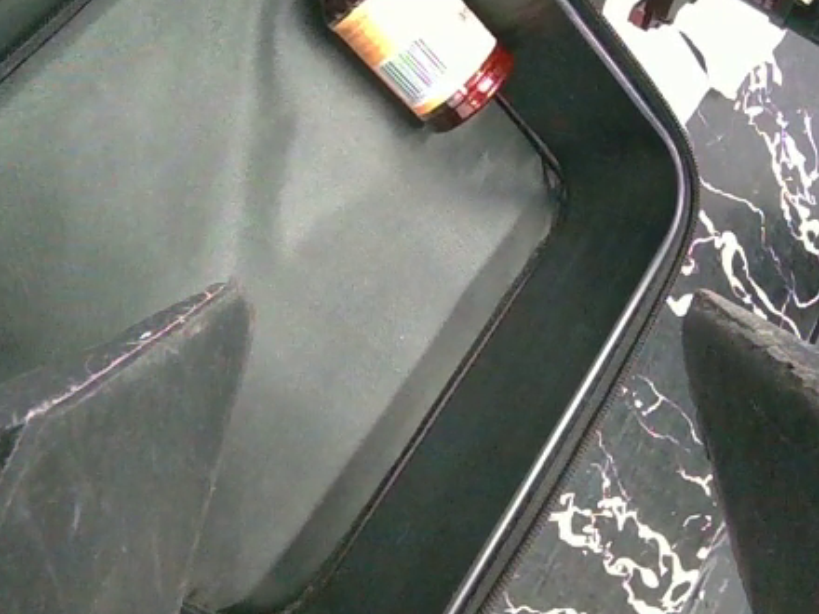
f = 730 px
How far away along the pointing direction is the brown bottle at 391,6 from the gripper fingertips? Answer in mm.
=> 144 mm
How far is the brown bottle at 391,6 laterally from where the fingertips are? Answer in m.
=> 0.028 m left
